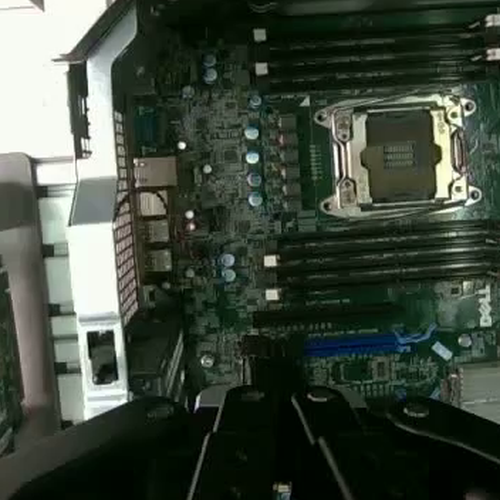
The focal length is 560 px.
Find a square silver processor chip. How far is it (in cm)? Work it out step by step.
Location: (397, 147)
Endpoints: (333, 161), (463, 151)
Size in pixels = √((463 - 333)² + (161 - 151)²) = 130 px
Real size ≈ 8.3 cm
Distance = focal length · real size / size in pixels = 560 · 8.3 / 130 = 35.8 cm
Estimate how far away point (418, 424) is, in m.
0.098
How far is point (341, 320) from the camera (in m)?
0.357
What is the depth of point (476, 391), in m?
0.353
